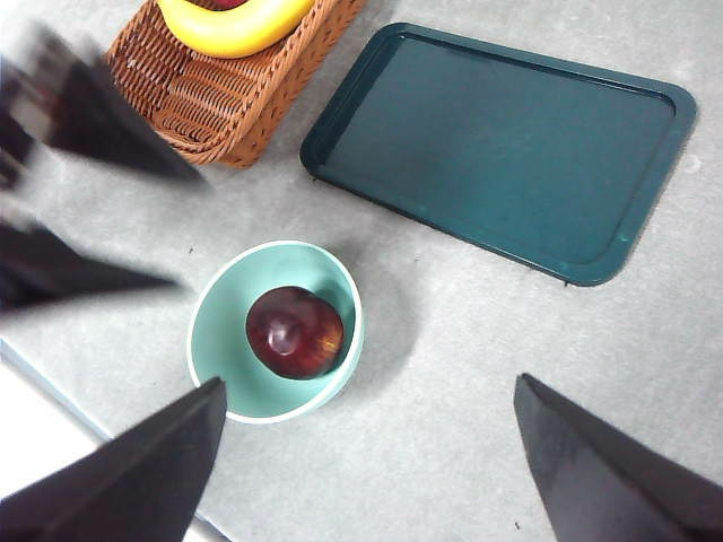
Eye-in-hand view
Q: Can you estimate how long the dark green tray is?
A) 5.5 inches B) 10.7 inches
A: B
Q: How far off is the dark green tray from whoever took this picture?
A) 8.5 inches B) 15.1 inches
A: B
